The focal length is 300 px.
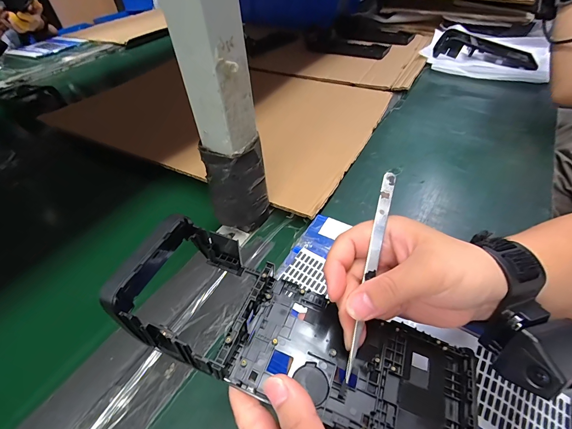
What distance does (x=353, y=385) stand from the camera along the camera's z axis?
18.0 centimetres

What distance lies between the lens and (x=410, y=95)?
61.3 cm

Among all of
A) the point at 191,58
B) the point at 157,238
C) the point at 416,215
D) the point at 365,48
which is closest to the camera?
the point at 157,238

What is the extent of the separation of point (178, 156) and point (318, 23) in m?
0.92

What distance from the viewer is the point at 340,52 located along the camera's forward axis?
31.51 inches

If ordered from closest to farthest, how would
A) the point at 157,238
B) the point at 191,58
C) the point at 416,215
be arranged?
the point at 157,238 → the point at 191,58 → the point at 416,215

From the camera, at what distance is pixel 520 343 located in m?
0.17

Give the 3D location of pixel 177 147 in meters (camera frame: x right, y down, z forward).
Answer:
(-0.160, -0.098, 0.443)

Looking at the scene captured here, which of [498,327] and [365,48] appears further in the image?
[365,48]

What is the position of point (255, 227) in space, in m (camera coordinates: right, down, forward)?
(-0.037, 0.016, 0.362)

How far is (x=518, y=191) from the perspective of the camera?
1.363ft

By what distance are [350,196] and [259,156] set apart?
0.503ft

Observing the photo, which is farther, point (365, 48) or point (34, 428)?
point (365, 48)

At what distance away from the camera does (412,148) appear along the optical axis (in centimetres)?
48.8

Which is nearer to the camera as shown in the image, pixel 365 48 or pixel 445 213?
pixel 445 213

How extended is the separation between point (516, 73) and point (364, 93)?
1.151 feet

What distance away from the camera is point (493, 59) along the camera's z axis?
0.70 m

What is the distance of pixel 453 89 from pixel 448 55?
11.3 cm

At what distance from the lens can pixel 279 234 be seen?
1.193 feet

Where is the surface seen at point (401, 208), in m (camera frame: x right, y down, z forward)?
(0.148, -0.007, 0.389)

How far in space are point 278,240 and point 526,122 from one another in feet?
1.70

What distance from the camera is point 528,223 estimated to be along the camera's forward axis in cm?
36.7

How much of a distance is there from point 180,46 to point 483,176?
433mm
